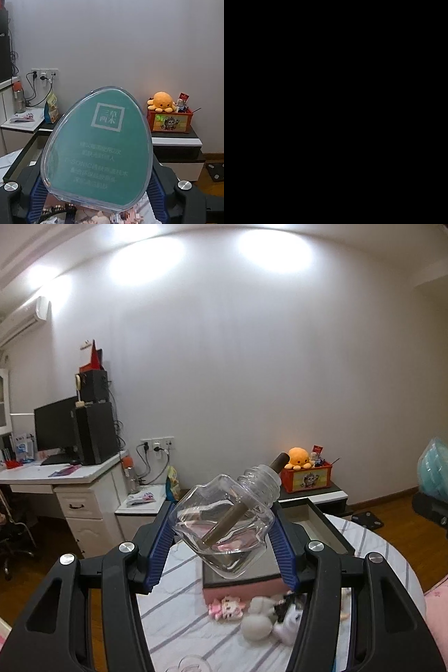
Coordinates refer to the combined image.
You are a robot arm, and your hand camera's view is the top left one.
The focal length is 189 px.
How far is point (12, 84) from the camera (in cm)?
143.9
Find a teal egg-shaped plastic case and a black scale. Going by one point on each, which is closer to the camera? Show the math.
Teal egg-shaped plastic case: at (98, 153), depth ≈ 8.7 cm
Black scale: at (220, 170), depth ≈ 134.3 cm
Comparison: 8.7 < 134.3
Closer: teal egg-shaped plastic case
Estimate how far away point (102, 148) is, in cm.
8.9
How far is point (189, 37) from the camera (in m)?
1.25
